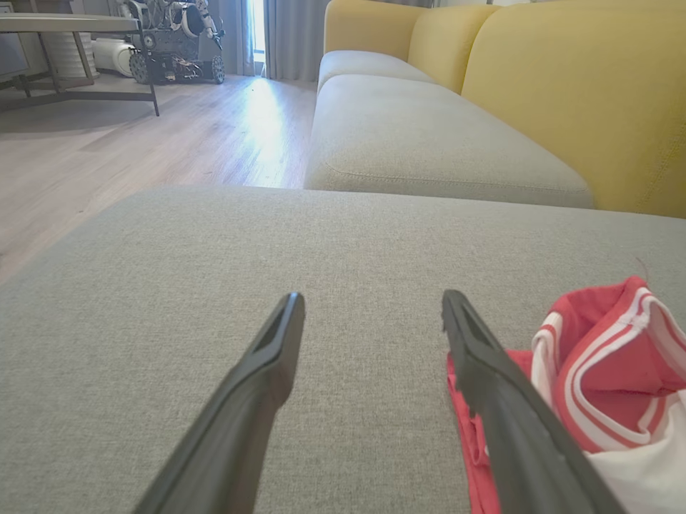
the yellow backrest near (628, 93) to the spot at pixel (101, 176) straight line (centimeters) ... 158
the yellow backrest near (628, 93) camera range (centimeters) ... 62
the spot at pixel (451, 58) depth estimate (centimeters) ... 162
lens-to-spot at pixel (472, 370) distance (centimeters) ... 8
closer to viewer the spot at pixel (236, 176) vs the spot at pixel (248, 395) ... spot at pixel (248, 395)
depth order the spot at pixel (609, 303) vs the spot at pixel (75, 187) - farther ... spot at pixel (75, 187)
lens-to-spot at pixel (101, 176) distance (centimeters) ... 132
